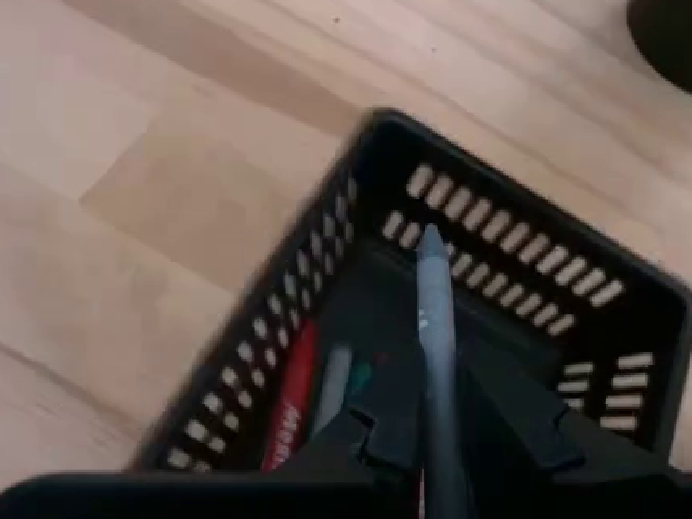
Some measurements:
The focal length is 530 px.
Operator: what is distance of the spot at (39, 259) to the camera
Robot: 17.2 centimeters
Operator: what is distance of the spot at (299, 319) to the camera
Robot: 15.6 centimeters
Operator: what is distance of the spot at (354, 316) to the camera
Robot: 18.0 centimeters
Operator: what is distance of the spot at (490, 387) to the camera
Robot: 8.1 centimeters
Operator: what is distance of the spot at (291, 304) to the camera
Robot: 14.4 centimeters
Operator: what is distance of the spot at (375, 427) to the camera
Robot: 6.8 centimeters
